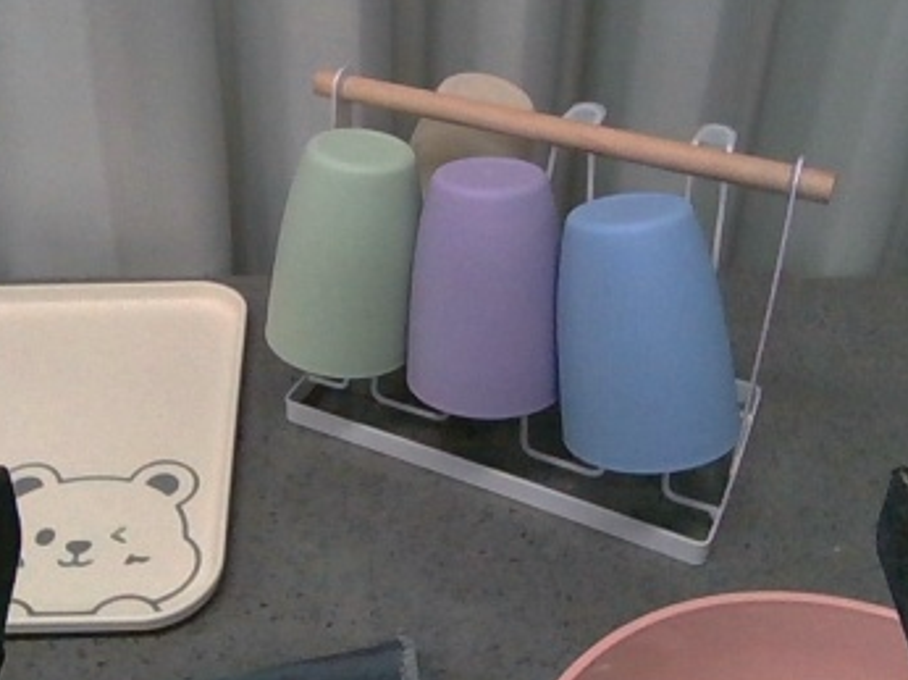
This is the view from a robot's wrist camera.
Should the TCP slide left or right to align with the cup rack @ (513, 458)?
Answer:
right
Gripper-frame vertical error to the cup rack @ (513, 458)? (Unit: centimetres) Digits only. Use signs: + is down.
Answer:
28.4
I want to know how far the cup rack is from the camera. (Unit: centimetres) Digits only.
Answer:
53.3
